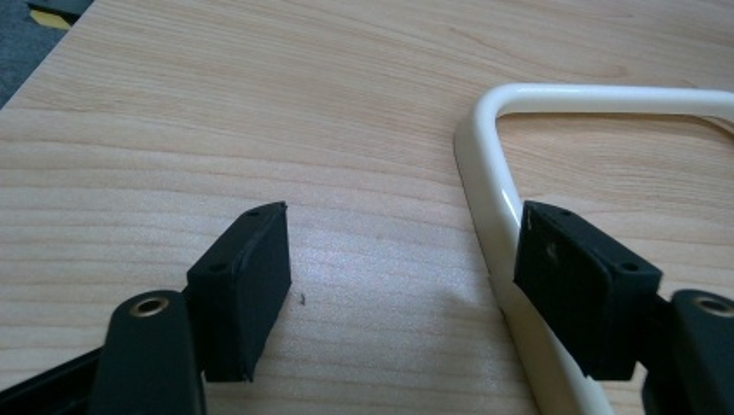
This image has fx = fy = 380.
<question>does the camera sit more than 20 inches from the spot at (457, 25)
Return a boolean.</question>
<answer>False</answer>
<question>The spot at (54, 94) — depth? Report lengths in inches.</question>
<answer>4.9 inches.</answer>
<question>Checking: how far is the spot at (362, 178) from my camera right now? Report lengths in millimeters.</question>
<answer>131 millimeters.</answer>
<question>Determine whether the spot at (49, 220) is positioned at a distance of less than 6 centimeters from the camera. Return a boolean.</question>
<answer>False</answer>
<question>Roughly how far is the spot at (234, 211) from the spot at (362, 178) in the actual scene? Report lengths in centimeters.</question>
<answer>4.4 centimeters.</answer>
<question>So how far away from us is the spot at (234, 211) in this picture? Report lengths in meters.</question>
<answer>0.115 meters.</answer>
